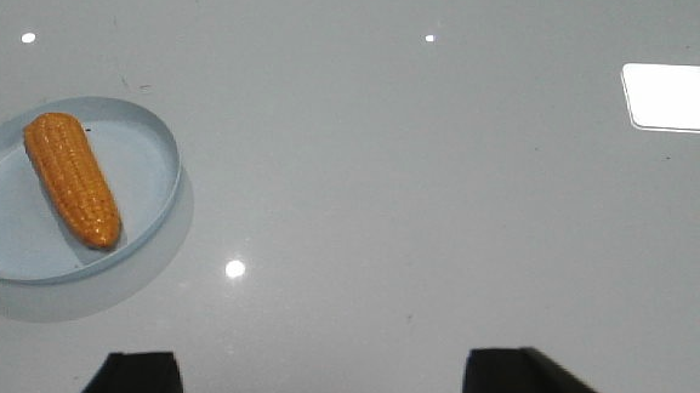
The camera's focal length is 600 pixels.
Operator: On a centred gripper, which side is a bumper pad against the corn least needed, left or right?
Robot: right
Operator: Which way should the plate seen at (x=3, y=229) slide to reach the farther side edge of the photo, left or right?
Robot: right
